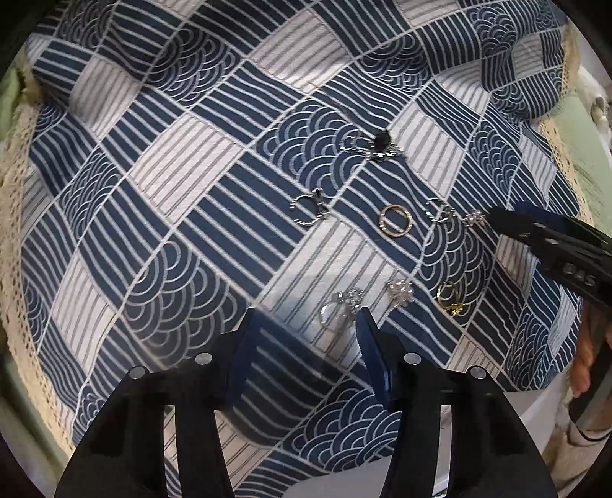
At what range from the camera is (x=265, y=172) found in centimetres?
14.8

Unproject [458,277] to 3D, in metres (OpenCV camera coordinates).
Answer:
(0.115, 0.017, 0.150)

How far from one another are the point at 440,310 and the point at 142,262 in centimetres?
20.7

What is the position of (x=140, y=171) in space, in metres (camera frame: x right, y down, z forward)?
(-0.126, -0.063, 0.139)

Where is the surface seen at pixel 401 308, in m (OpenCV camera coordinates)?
(0.063, 0.035, 0.142)

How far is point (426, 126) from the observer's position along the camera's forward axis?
0.557 feet

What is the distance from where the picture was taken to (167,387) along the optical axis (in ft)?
0.18

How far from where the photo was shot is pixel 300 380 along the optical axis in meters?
0.13

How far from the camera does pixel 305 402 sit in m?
0.13

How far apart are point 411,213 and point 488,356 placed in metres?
0.14

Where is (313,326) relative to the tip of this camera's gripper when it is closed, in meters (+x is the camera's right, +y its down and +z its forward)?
(0.005, 0.007, 0.004)

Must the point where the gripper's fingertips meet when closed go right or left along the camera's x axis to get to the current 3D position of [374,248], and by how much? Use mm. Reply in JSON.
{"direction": "right", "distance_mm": 44}

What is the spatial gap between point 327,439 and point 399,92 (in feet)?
0.96

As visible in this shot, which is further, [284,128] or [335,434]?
[284,128]

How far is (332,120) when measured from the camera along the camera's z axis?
6.29 inches

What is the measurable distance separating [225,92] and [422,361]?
22.2 centimetres

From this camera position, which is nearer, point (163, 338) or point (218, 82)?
point (163, 338)

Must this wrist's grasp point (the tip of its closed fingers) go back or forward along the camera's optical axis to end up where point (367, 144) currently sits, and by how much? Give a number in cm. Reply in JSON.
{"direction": "forward", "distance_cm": 2.9}

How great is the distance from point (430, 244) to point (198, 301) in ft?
0.53

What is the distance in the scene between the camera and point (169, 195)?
13.8cm

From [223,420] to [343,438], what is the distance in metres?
0.08

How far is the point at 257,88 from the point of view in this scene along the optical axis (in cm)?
15.8

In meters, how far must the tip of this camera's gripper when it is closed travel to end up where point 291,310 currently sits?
0.009

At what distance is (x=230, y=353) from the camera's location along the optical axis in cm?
7.3
